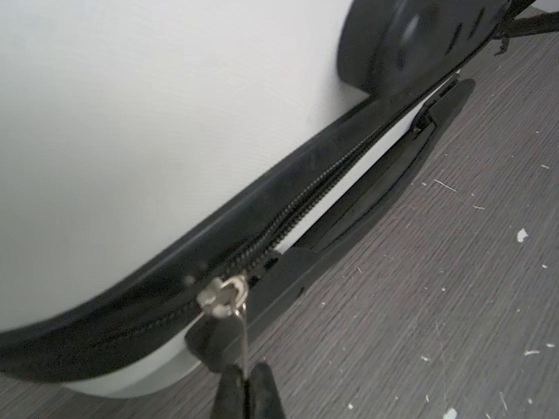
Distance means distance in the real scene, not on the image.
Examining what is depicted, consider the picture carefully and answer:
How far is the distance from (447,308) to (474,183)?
114 mm

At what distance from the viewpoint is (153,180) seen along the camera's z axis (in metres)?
0.06

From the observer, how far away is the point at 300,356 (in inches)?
7.41

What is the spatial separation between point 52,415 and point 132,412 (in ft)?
0.12

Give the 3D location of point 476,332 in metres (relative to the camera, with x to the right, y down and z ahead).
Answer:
(0.112, 0.066, 0.212)

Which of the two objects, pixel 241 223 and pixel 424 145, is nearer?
pixel 241 223

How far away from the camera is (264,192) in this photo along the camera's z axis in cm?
8.5

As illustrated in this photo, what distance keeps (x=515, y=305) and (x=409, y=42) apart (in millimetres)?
203

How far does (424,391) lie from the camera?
0.19 m

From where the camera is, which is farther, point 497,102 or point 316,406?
point 497,102

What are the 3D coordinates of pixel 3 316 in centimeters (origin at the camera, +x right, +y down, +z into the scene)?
(-5.0, 1.8, 5.6)

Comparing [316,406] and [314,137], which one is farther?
[316,406]

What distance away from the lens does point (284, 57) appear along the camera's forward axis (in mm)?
70

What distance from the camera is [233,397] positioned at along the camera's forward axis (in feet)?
0.24

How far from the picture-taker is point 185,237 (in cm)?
7.4

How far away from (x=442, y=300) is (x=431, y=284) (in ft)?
0.03

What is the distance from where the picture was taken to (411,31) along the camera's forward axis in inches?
3.24

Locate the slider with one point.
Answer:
[220, 295]
